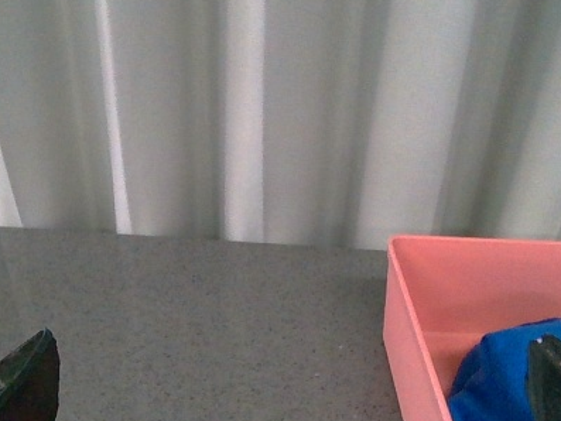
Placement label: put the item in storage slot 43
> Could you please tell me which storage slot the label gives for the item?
The label says the item should go in storage slot 43.
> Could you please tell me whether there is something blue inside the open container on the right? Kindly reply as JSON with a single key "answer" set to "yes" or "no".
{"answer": "yes"}
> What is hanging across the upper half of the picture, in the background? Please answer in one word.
Curtain
> Tell me the distance between the camera and the bare desktop seen at (208, 358).
50.9 cm.
> Report the point-to-point distance between the pink bin seen at (416, 344) and the bare desktop seen at (208, 358).
20.7 cm.
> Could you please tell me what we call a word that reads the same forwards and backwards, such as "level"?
A palindrome
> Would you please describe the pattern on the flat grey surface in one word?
Speckled
> Depth to the point at (212, 380), please.
48.4 cm.
